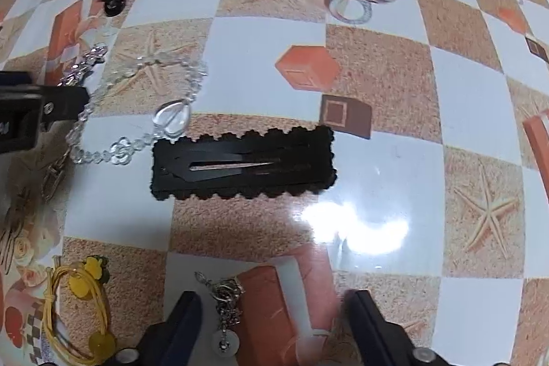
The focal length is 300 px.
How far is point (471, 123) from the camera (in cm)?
13.1
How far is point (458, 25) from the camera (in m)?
0.14
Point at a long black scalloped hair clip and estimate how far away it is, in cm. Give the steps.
Position in the image: (278, 162)
Edges: (240, 137), (244, 197)
Size in the image = √((244 − 240)² + (197 − 137)²) = 60 px
Real size ≈ 2.6 cm
Depth = focal length × real size ÷ size in the image = 300 × 2.6 ÷ 60 = 13.0 cm
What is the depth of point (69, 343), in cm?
12.0
